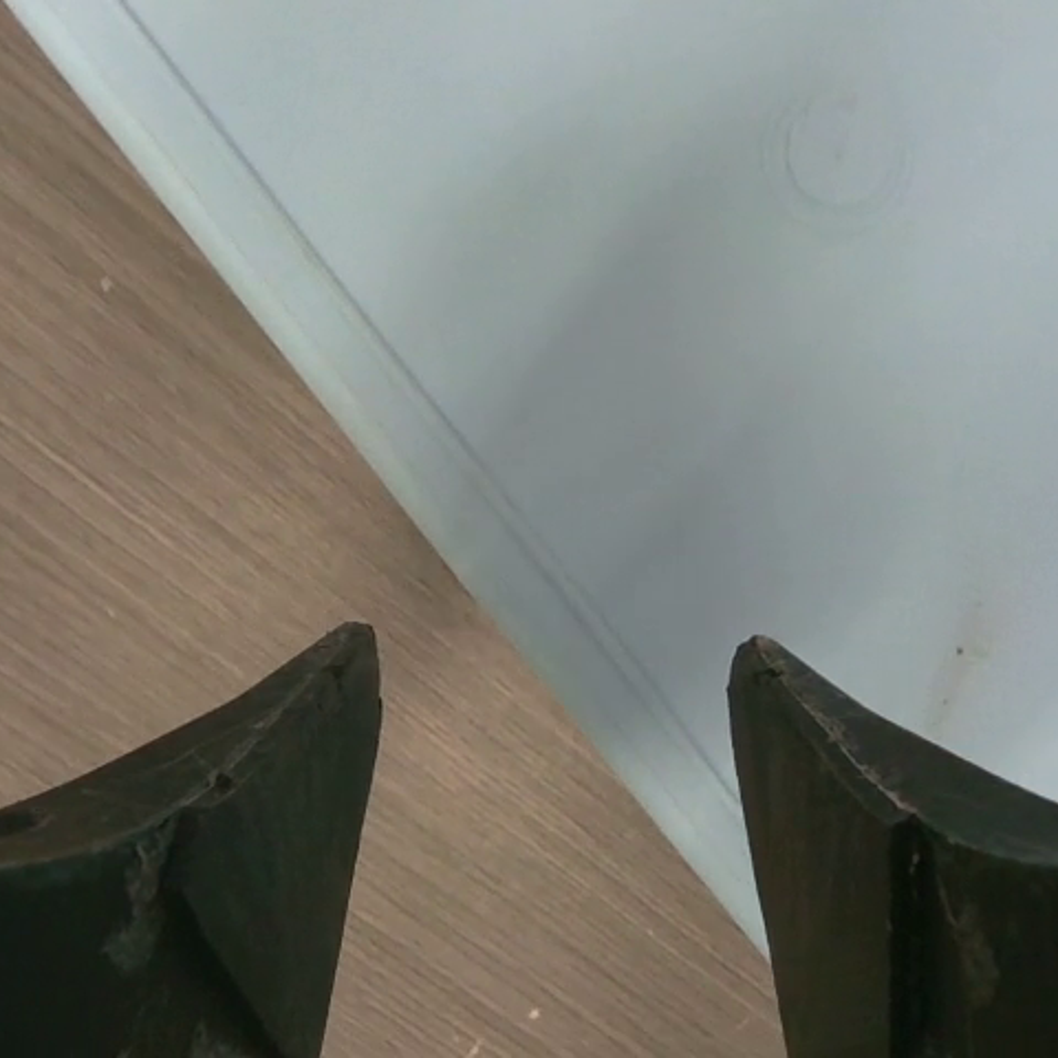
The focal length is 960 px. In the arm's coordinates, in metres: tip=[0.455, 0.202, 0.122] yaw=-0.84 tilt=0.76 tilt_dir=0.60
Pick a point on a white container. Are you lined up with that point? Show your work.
White container: at (922, 336)
Going straight down, the gripper lands at: (537, 624)
Gap right in the image ≈ 0.068 m
Gap up in the image ≈ 0.052 m
Image right, in the arm's axes = (cos(yaw), sin(yaw)) = (cos(-0.84), sin(-0.84)) = (0.667, -0.745)
Image up, in the arm's axes = (-sin(yaw), cos(yaw)) = (0.745, 0.667)
Move = gap right · image right + gap up · image up = 0.068 · (0.667, -0.745) + 0.052 · (0.745, 0.667) = (0.084, -0.016) m
Goal = tip + move = (0.455, 0.202) + (0.084, -0.016) = (0.539, 0.186) m
Distance to move = √(0.084² + (-0.016)²) = 0.086 m
Lined up (within 0.02 m)? 0.086 ≥ 0.02, so no
